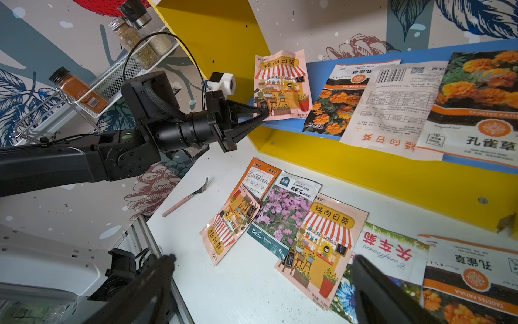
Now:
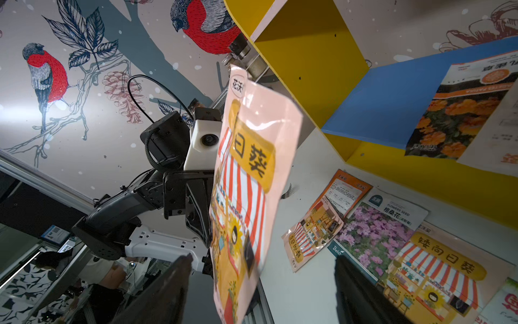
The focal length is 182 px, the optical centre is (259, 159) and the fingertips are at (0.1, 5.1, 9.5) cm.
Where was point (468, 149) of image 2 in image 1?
[344, 128]
